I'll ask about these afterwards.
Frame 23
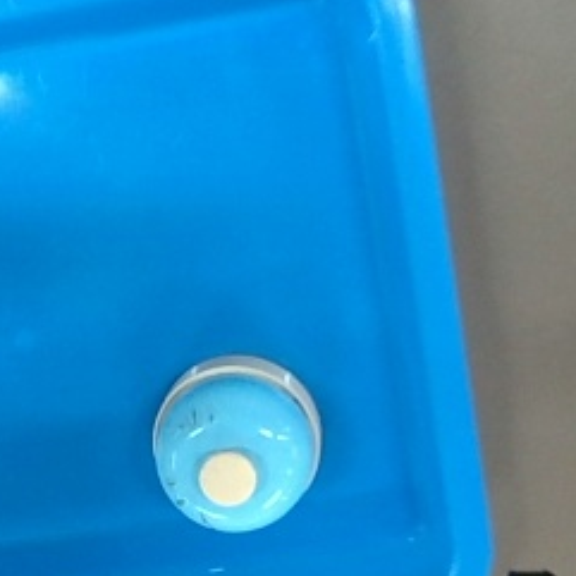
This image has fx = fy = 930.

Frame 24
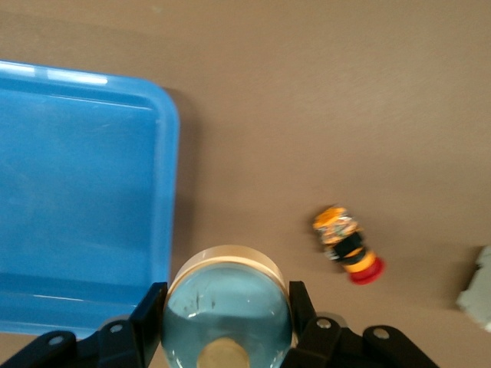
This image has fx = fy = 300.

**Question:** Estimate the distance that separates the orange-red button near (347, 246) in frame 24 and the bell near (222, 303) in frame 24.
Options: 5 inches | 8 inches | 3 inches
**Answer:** 8 inches

